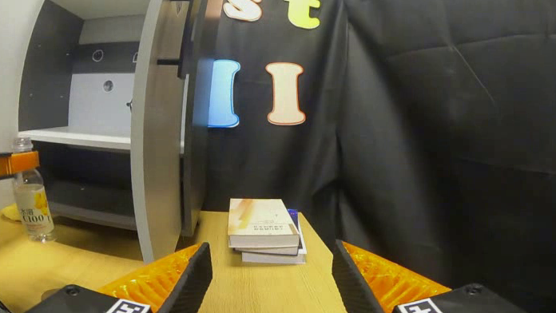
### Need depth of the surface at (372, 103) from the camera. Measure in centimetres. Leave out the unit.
93.9

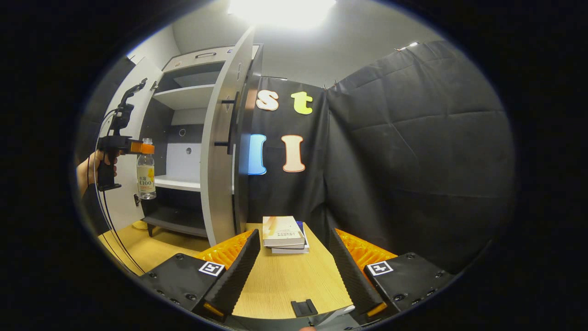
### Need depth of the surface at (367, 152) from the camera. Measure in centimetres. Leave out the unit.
78.3

